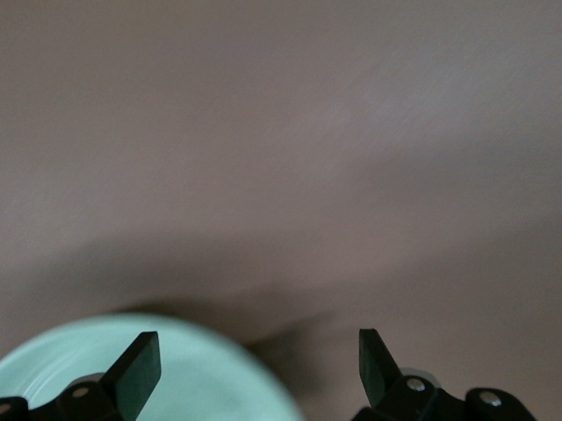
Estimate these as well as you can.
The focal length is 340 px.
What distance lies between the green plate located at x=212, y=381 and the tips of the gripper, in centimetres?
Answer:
Distance is 5.8 centimetres.
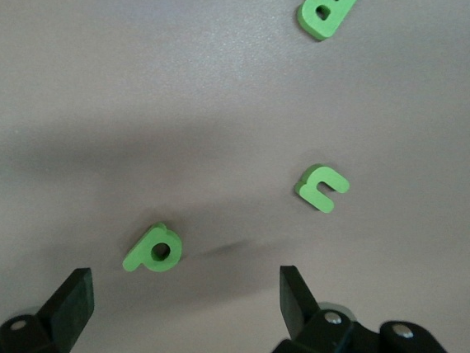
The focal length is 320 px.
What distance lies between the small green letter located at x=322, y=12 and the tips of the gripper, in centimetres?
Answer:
Distance is 15.4 centimetres.
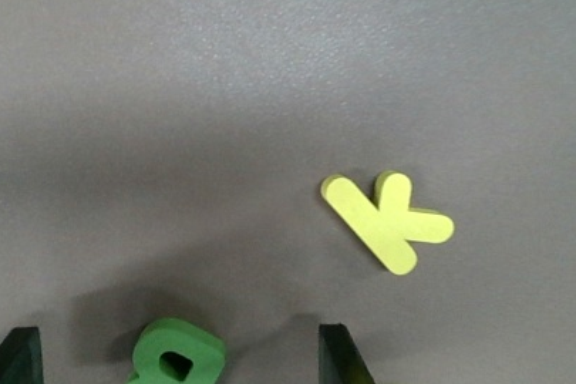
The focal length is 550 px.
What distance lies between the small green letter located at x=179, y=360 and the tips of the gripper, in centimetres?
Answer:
Distance is 0.7 centimetres.
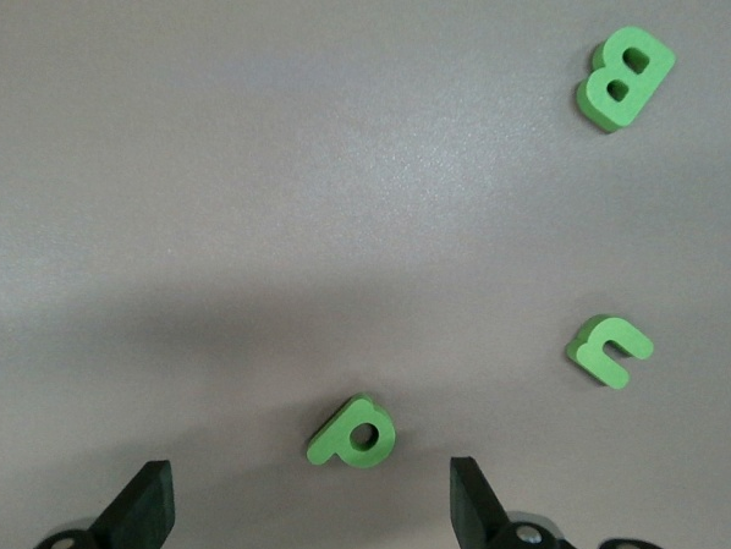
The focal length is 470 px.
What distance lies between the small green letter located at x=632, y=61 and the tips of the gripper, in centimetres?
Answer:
Distance is 18.6 centimetres.
